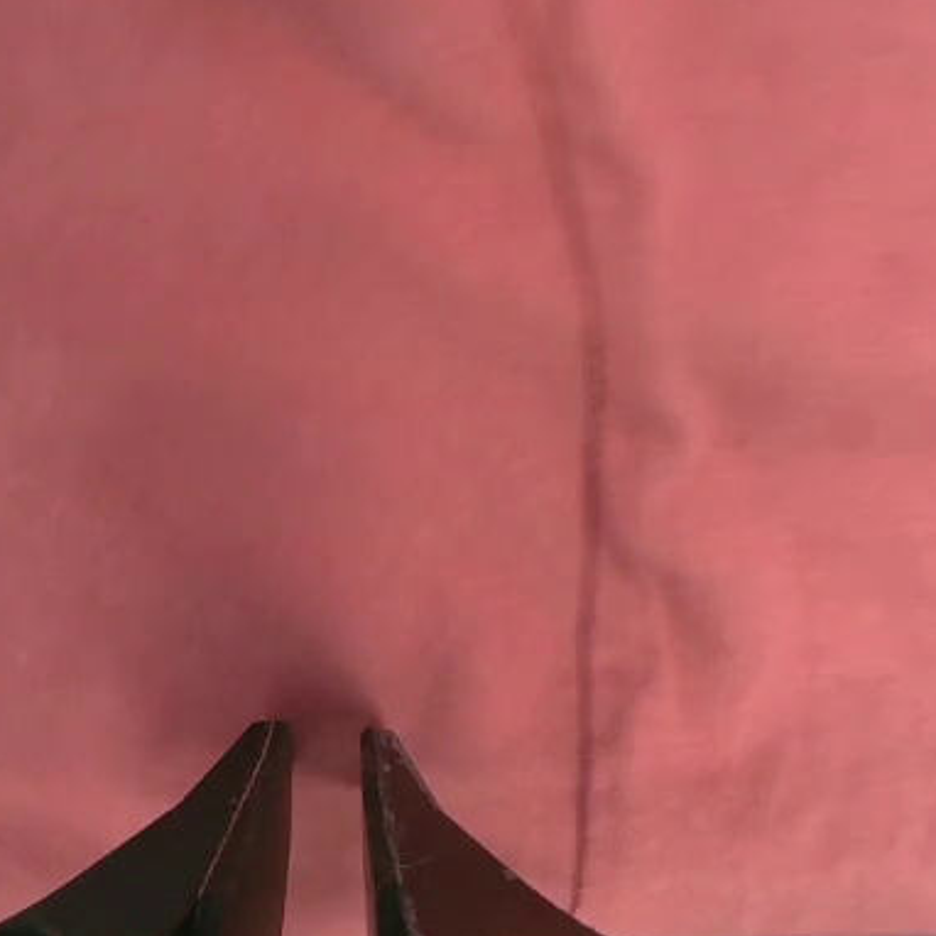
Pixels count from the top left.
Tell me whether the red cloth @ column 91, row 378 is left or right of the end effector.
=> I'm going with left.
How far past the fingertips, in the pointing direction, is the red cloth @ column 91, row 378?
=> It's 2.2 cm.
